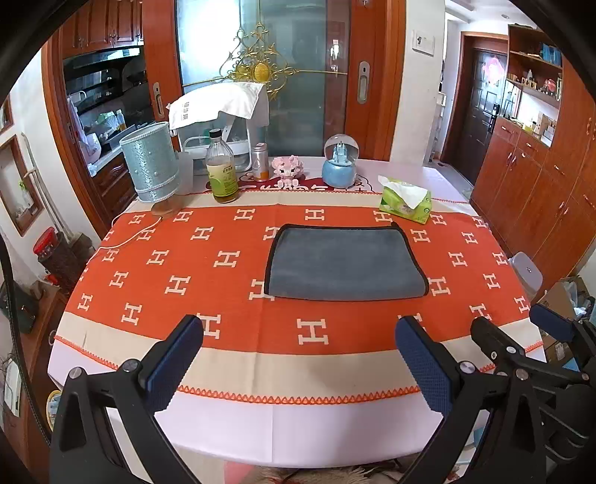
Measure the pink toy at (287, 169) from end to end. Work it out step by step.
Actual span: about 9.6 cm
Edges: (286, 156), (290, 189)
Span in the image = sqrt((290 - 286)^2 + (189 - 156)^2) = 33 px
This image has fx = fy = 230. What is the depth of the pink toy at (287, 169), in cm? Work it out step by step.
Distance = focal length * actual span / span in the image = 230 * 9.6 / 33 = 66.9 cm
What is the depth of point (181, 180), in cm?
54.4
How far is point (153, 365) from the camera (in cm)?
6.9
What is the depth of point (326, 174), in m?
0.627
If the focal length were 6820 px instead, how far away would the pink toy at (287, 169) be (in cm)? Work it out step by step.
Distance = focal length * actual span / span in the image = 6820 * 9.6 / 33 = 1984.0 cm
